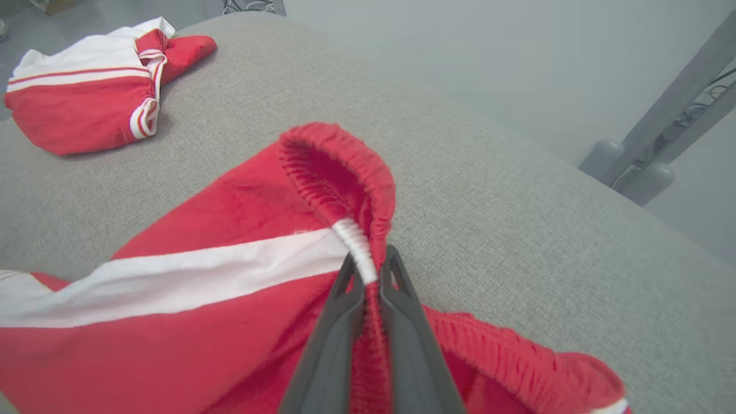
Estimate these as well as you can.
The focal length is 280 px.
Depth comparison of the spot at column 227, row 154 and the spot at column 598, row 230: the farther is the spot at column 227, row 154.
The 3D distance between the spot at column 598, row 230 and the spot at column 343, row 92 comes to twenty-four centimetres.
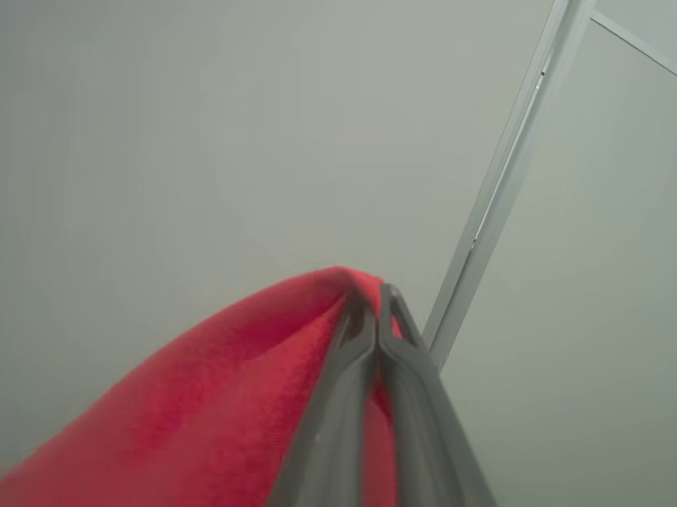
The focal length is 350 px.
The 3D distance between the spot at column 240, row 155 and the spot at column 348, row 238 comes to twenty-two centimetres.
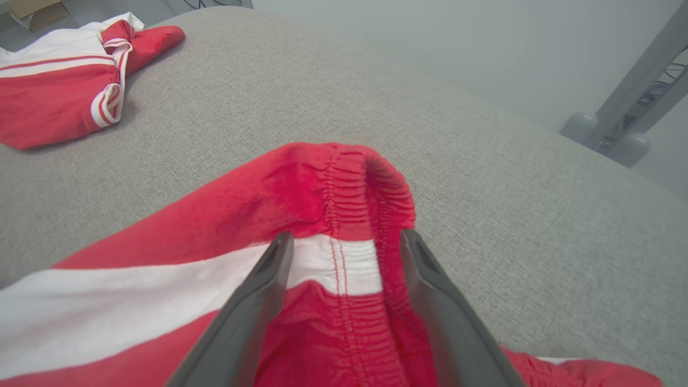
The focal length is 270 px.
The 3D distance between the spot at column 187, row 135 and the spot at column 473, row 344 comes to twenty-three centimetres.
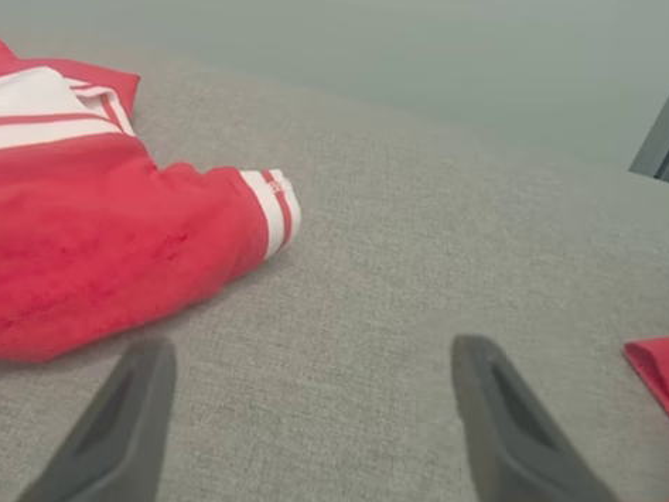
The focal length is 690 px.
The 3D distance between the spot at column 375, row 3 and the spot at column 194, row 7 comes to eighteen centimetres.
